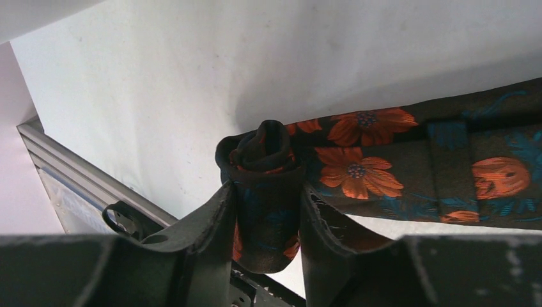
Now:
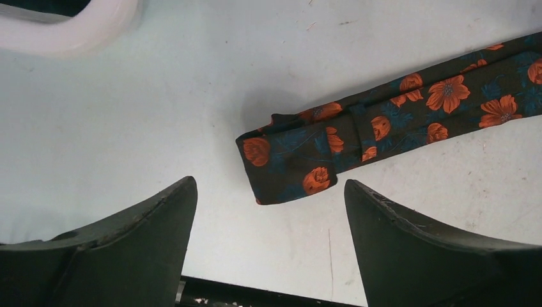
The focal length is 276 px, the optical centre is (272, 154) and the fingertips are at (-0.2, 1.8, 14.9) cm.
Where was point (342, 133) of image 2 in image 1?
[403, 172]
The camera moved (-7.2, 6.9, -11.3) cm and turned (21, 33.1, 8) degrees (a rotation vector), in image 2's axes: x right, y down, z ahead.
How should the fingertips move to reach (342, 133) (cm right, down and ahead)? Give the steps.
In image 1: (403, 172)
Lens distortion: small
Without the rotation = (403, 172) rotated by (-21, -33.1, -8) degrees = (245, 269)
Parallax in y = 269 - 133 = 136 px
Pixels from centre = 269 - 154 = 115 px
Depth = (focal length × move down - pixels from centre × move ahead) / parallax = (276 × 6.9 - 115 × (-11.3)) / 136 = (1904.4 - (-1299.5)) / 136 = 3203.9 / 136 = 23.6 cm
Right of the camera = (x - centre x) × depth / focal length = (342 - 272) × 23.6 / 276 = 6.0 cm
Down from the camera = (y - centre y) × depth / focal length = (133 - 154) × 23.6 / 276 = -1.8 cm
Offset = (right, down, depth) - fingertips = (6.0, -1.8, 23.6) - (-0.2, 1.8, 14.9) = (6.2, -3.6, 8.7) cm
Between the fingers? no
